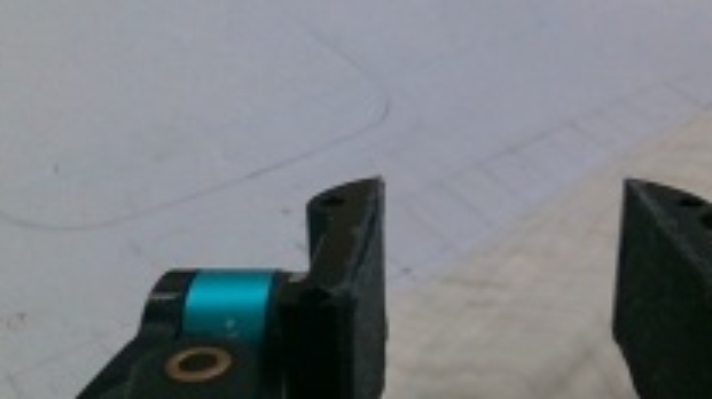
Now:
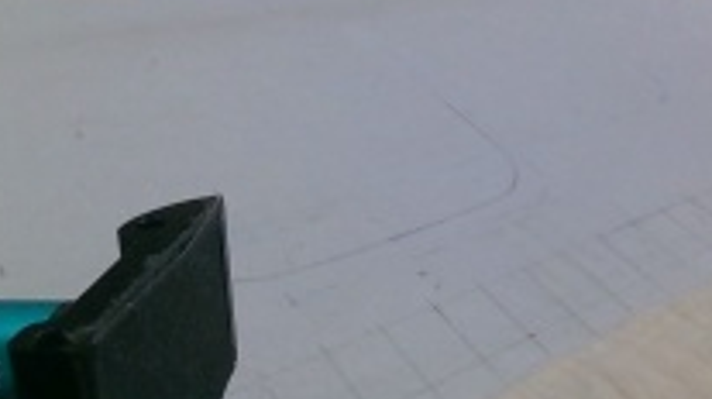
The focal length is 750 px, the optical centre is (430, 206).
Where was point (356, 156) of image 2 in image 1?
[210, 88]
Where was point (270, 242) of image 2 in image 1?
[108, 185]
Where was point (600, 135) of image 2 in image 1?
[477, 62]
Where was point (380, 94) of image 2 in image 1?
[237, 22]
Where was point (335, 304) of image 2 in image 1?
[186, 249]
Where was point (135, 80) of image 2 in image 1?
out of view
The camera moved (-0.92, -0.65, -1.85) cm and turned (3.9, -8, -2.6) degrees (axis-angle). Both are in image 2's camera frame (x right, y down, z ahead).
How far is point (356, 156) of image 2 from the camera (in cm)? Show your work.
Same point in image 1: (210, 88)
Lens distortion: small
Without the rotation = (210, 88) rotated by (-3.9, 8, 2.6) degrees = (325, 135)
Shift in x = 325 - 356 = -31 px
Pixels from centre = 325 - 430 = -105 px
Depth = (focal length * move right - pixels from centre * move ahead) / shift = (750 * (-0.92) - (-105) * (-1.85)) / (-31) = (-690 - 194.25) / (-31) = -884.25 / (-31) = 28.5 cm
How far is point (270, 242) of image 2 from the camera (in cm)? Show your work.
Same point in image 1: (108, 185)
Lens distortion: small
Without the rotation = (108, 185) rotated by (-3.9, 8, 2.6) degrees = (226, 224)
Shift in x = 226 - 270 = -44 px
Pixels from centre = 226 - 430 = -204 px
Depth = (focal length * move right - pixels from centre * move ahead) / shift = (750 * (-0.92) - (-204) * (-1.85)) / (-44) = (-690 - 377.4) / (-44) = -1067.4 / (-44) = 24.3 cm
